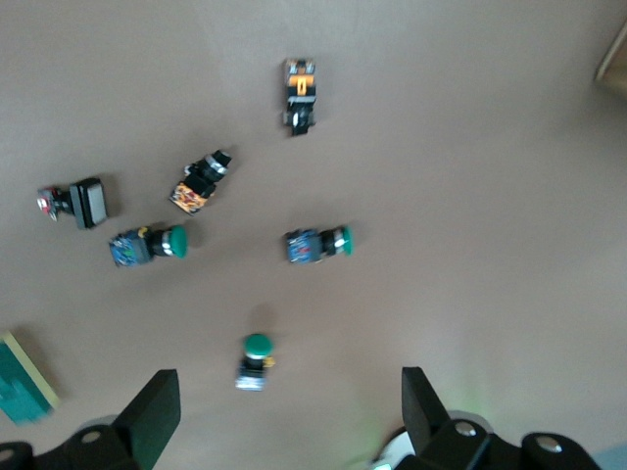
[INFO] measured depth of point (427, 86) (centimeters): 43.0
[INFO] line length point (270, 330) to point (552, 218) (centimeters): 42.1
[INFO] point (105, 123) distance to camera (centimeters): 39.8
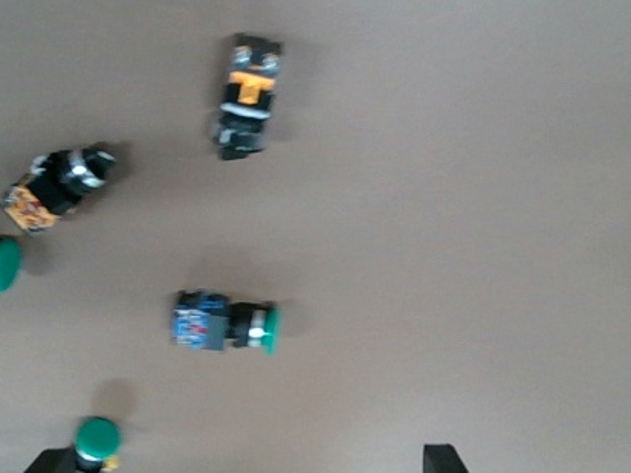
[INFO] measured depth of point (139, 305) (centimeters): 45.6
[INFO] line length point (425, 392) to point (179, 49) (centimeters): 34.3
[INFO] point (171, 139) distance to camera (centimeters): 39.5
